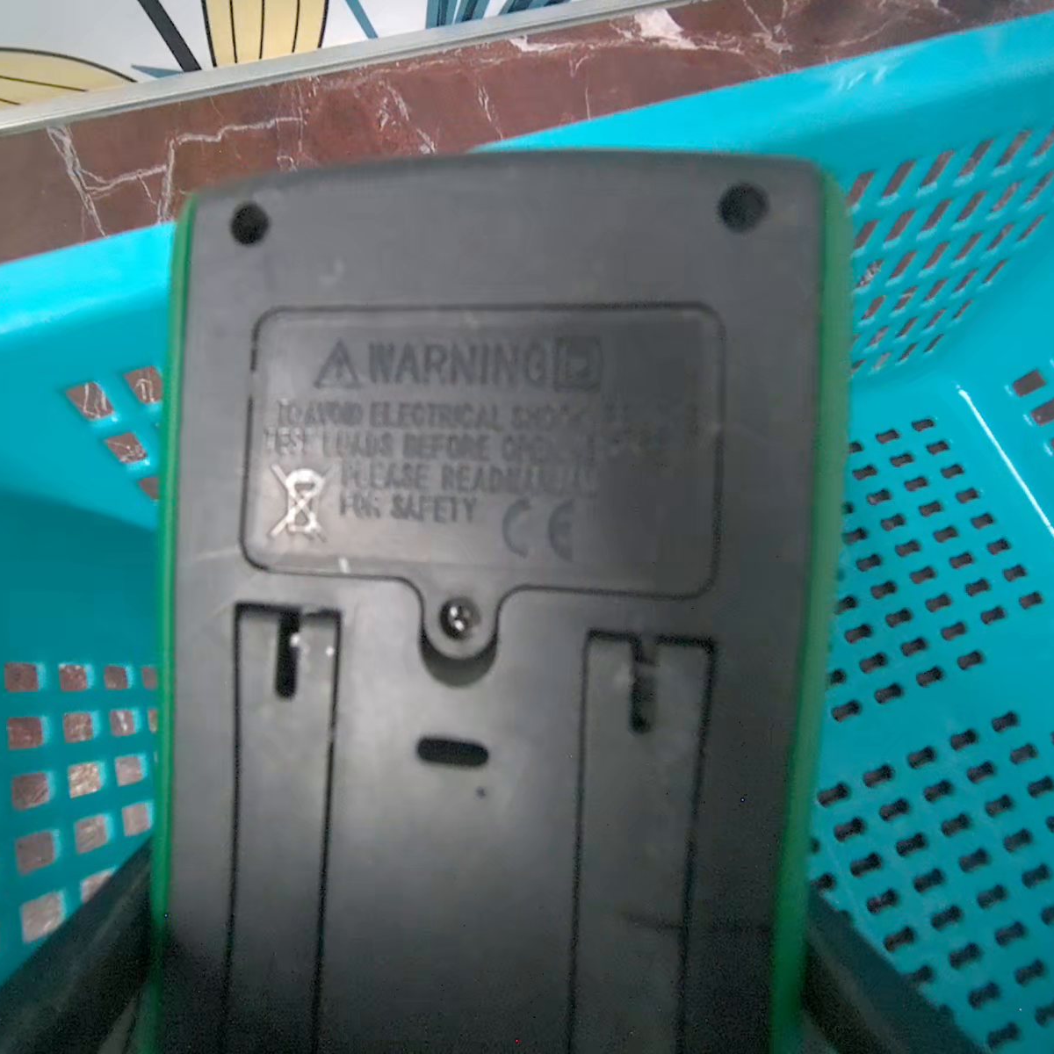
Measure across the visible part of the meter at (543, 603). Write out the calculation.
True size: about 7.8 cm
Opposite edges: (164, 596), (829, 609)
Size in the image = sqrt((829 - 164)^2 + (609 - 596)^2) = 665 px
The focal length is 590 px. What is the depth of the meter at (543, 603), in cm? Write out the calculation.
Distance = focal length * true size / size in the image = 590 * 7.8 / 665 = 6.9 cm
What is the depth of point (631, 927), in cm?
6.2
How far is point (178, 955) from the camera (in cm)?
7.0
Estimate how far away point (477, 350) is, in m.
0.069
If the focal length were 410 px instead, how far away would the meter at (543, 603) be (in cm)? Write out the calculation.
Distance = focal length * true size / size in the image = 410 * 7.8 / 665 = 4.8 cm
